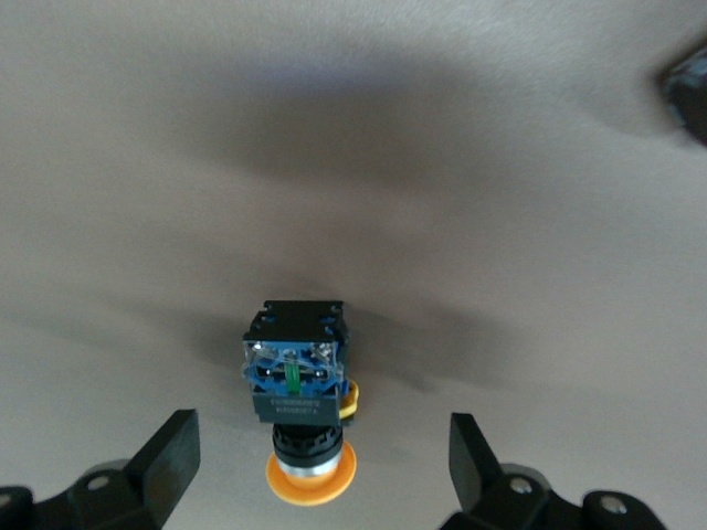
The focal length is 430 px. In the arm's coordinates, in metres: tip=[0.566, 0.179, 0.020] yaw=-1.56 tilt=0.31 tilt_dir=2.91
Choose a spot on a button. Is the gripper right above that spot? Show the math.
Button: pixel (301, 414)
Going straight down, the gripper lands at: (328, 422)
Error right in the image ≈ -0.010 m
Error up in the image ≈ 0.005 m
Image right, in the arm's axes = (cos(yaw), sin(yaw)) = (cos(-1.56), sin(-1.56)) = (0.011, -1.000)
Image up, in the arm's axes = (-sin(yaw), cos(yaw)) = (1.000, 0.011)
Move = error right * image right + error up * image up = -0.010 * (0.011, -1.000) + 0.005 * (1.000, 0.011) = (0.005, 0.010) m
Target = tip + move = (0.566, 0.179) + (0.005, 0.010) = (0.571, 0.189) m
Distance to move = sqrt(0.005^2 + 0.010^2) = 0.011 m
Lined up (within 0.02 m)? 0.011 < 0.02, so yes
